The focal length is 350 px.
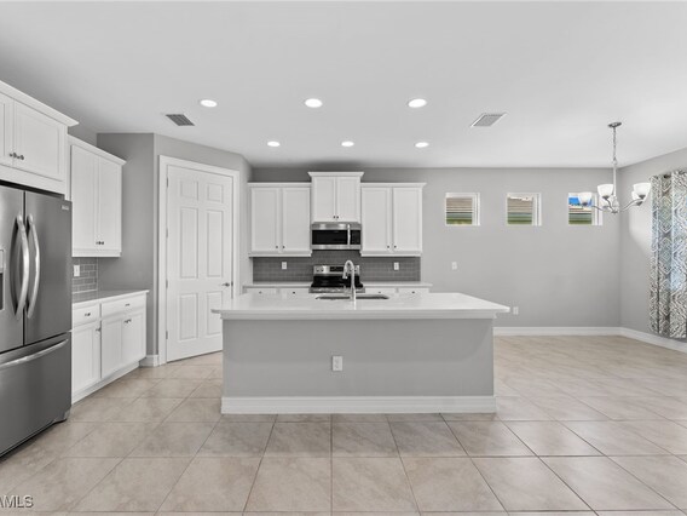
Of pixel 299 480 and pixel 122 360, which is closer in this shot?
pixel 299 480

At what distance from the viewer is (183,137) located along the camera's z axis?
13.9 ft

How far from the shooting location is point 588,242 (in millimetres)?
5861

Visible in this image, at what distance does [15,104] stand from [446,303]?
3411 millimetres

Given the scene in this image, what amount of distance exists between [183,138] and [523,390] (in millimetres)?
4647

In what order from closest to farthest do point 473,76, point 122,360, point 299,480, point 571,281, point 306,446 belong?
point 299,480 < point 306,446 < point 473,76 < point 122,360 < point 571,281

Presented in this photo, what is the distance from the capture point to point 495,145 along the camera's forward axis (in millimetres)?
4692

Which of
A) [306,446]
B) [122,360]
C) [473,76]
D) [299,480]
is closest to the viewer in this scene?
[299,480]

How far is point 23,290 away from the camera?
220cm

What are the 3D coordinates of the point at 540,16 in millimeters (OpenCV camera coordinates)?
(1185, -1459, 2160)

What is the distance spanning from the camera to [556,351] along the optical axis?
15.7 feet

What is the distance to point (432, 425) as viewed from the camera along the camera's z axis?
2.67 metres

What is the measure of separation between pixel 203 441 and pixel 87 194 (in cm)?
272

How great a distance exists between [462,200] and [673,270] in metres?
2.91

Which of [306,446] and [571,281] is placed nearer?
[306,446]

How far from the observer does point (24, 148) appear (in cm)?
237

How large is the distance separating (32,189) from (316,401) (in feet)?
8.68

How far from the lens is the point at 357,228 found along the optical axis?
5.30 metres

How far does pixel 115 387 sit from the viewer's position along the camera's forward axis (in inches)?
135

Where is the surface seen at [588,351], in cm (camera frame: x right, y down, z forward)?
(327, 125, 480)

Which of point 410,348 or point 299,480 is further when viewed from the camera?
point 410,348

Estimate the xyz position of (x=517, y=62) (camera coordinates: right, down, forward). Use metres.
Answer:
(1.29, -1.46, 2.66)

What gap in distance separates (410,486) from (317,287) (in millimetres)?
3326
